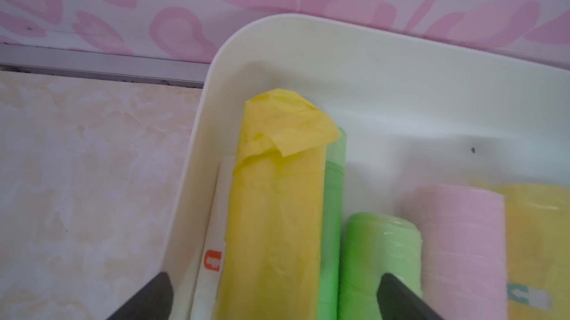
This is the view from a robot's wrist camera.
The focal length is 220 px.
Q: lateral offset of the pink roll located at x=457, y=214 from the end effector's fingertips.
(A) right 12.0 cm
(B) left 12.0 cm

A

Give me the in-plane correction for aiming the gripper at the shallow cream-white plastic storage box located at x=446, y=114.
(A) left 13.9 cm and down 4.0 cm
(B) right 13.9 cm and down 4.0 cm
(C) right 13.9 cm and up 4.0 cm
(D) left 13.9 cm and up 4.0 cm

C

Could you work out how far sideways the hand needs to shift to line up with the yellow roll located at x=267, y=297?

Left 0.3 cm.

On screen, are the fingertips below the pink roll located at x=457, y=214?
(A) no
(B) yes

B

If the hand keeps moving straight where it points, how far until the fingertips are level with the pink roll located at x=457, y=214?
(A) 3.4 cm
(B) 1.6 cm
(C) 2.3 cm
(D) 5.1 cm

D

